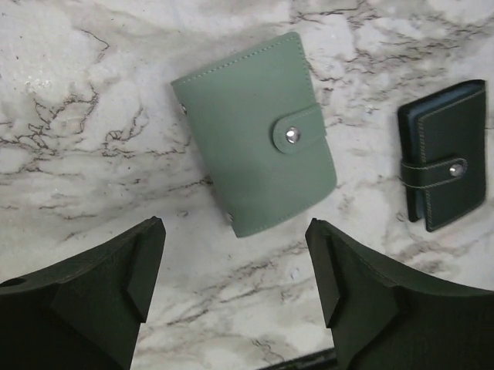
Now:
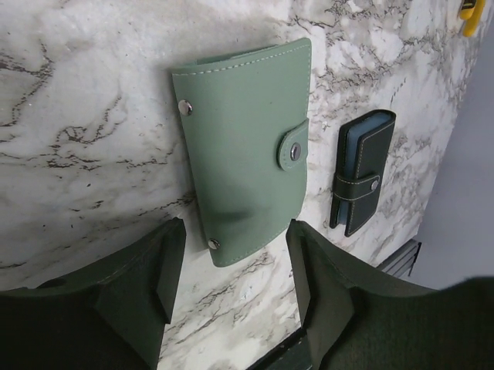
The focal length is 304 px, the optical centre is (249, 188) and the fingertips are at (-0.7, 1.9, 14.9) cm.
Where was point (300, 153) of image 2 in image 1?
[301, 135]
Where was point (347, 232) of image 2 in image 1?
[429, 226]
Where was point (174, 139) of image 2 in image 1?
[188, 134]
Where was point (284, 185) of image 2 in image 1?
[291, 167]
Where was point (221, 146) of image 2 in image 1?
[211, 134]
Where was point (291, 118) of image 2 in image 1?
[287, 105]
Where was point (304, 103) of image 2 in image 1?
[307, 90]
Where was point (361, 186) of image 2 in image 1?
[433, 171]
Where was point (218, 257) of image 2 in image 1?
[236, 229]
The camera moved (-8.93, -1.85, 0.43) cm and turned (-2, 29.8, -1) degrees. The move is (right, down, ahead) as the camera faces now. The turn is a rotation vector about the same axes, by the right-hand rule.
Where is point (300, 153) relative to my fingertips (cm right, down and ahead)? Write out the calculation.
In image 1: (301, 135)
Lens distortion: small
Corrected for the turn = (301, 135) rotated by (2, -29.8, 1) degrees = (139, 120)
Disparity in x = 139 - 300 = -161 px
Pixels from centre = 139 - 249 = -110 px
Depth = (focal length * move right - pixels from centre * move ahead) / disparity = (304 * (-8.93) - (-110) * 0.43) / (-161) = (-2714.72 - (-47.3)) / (-161) = -2667.42 / (-161) = 16.6 cm
Right of the camera = (x - centre x) * depth / focal length = (300 - 249) * 16.6 / 304 = 2.8 cm
Down from the camera = (y - centre y) * depth / focal length = (153 - 188) * 16.6 / 304 = -1.9 cm
From the fingertips = (right, down, depth) - fingertips = (2.8, -1.9, 16.6) - (-0.7, 1.9, 14.9) = (3.5, -3.8, 1.7) cm
Is that point where the fingertips would close? no
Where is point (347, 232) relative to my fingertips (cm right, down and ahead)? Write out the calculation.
In image 1: (429, 226)
Lens distortion: small
Corrected for the turn = (429, 226) rotated by (2, -29.8, 1) degrees = (253, 212)
Disparity in x = 253 - 347 = -94 px
Pixels from centre = 253 - 249 = 4 px
Depth = (focal length * move right - pixels from centre * move ahead) / disparity = (304 * (-8.93) - 4 * 0.43) / (-94) = (-2714.72 - 1.72) / (-94) = -2716.44 / (-94) = 28.9 cm
Right of the camera = (x - centre x) * depth / focal length = (347 - 249) * 28.9 / 304 = 9.3 cm
Down from the camera = (y - centre y) * depth / focal length = (232 - 188) * 28.9 / 304 = 4.2 cm
From the fingertips = (right, down, depth) - fingertips = (9.3, 4.2, 28.9) - (-0.7, 1.9, 14.9) = (10.0, 2.3, 14.0) cm
Is that point where the fingertips would close? no
